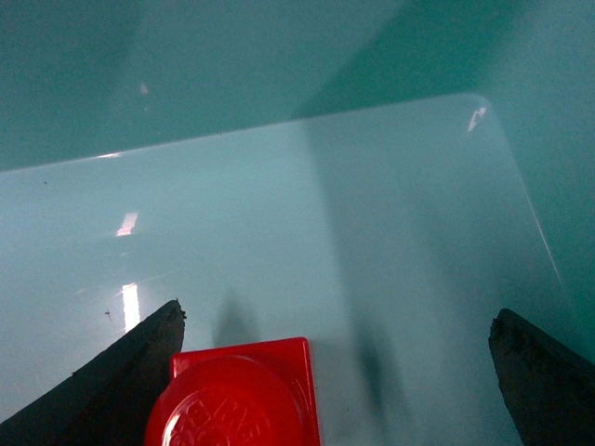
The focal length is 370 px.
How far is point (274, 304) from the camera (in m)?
0.121
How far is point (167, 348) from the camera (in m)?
0.088
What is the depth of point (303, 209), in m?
0.131
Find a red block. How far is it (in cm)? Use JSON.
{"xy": [237, 395], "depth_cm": 6.5}
